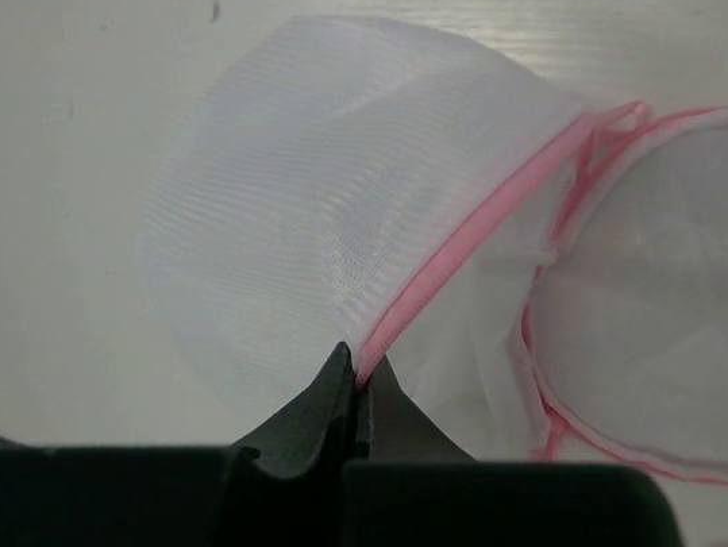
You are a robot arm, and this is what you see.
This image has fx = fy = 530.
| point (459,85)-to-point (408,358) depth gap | 39 millimeters. |
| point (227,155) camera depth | 267 millimeters. |
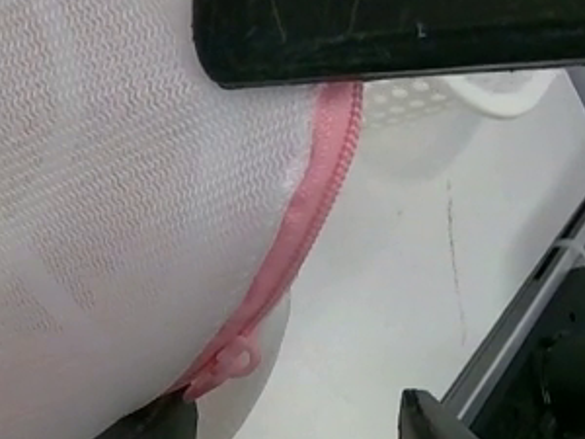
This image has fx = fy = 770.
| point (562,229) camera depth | 537 millimeters. |
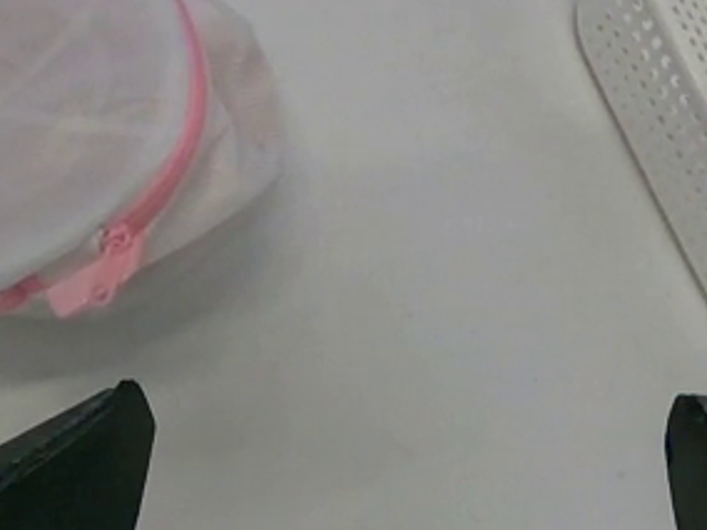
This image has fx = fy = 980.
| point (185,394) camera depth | 412 millimeters. |
